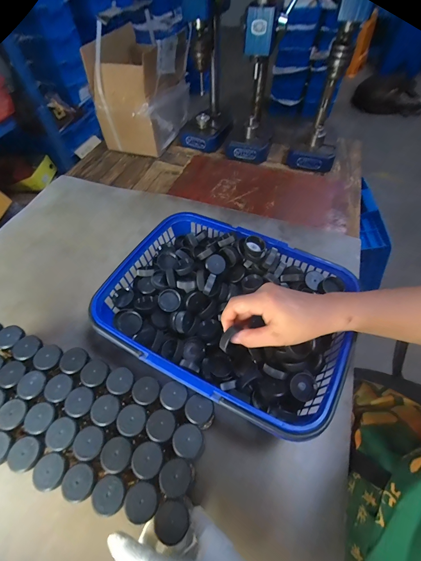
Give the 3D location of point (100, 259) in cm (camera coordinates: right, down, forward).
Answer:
(-22.1, -4.2, 53.4)

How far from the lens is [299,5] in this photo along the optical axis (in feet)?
4.882

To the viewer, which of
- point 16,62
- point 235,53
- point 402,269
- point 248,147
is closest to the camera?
point 248,147

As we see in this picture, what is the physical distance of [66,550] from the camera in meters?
0.311

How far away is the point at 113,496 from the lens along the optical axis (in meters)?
0.272

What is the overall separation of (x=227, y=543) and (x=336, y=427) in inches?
7.78

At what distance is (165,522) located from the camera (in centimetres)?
26.0

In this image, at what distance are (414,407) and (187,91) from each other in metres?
0.932

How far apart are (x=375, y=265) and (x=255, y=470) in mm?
643

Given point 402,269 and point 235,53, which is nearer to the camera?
point 235,53

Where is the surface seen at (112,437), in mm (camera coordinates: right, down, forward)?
(-111, 179, 299)

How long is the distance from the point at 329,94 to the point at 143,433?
766mm

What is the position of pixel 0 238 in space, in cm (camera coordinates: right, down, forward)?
(-44.5, -8.8, 56.0)

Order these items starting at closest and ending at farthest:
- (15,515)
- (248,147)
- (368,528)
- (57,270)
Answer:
(368,528), (15,515), (57,270), (248,147)

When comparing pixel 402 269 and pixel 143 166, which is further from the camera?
pixel 402 269

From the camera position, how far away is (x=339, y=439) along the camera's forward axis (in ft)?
1.172

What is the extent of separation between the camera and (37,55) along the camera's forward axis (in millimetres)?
1278

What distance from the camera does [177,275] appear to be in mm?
420

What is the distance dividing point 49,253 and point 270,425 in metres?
0.511

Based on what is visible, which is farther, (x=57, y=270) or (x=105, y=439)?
(x=57, y=270)

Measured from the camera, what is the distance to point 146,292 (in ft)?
1.374

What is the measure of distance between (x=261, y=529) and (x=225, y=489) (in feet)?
0.182

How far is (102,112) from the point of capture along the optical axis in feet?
2.339
